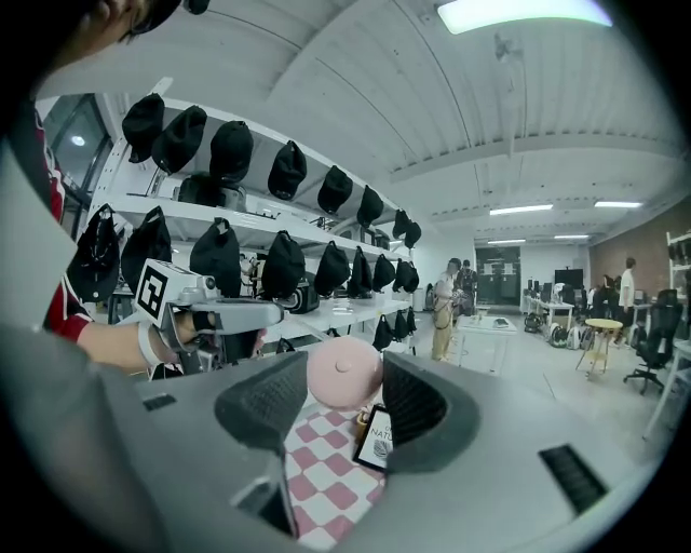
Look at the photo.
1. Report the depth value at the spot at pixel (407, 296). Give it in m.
Estimated at 1.462 m.
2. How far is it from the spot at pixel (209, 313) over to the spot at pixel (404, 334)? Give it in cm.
Around 131.1 cm, point to point.
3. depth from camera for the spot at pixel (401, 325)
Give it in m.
Looks like 1.209 m.
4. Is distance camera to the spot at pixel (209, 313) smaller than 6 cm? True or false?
false
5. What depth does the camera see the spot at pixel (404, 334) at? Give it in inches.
I'd estimate 47.8 in.
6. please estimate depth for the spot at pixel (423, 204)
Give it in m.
The camera is 3.163 m from the spot at pixel (423, 204).
